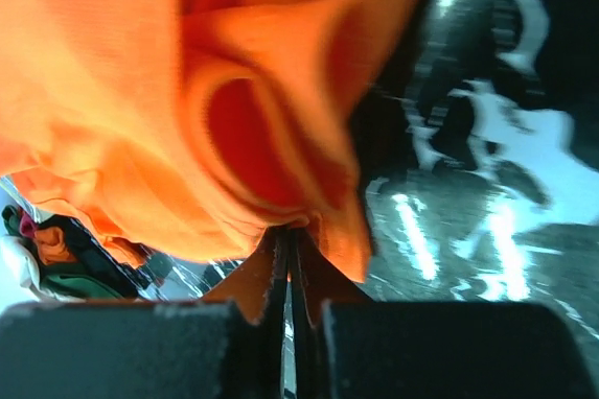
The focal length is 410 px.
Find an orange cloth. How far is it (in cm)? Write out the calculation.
Pixel: (49, 239)
Edges: (50, 228), (58, 263)
Span in pixels = sqrt((58 - 50)^2 + (263 - 228)^2) = 36 px
Physical span: about 5.2 cm
Distance from the camera = focal length * physical span / span in pixels = 410 * 5.2 / 36 = 59.2 cm
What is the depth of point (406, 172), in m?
0.110
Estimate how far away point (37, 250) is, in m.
0.603
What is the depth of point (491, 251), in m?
0.110
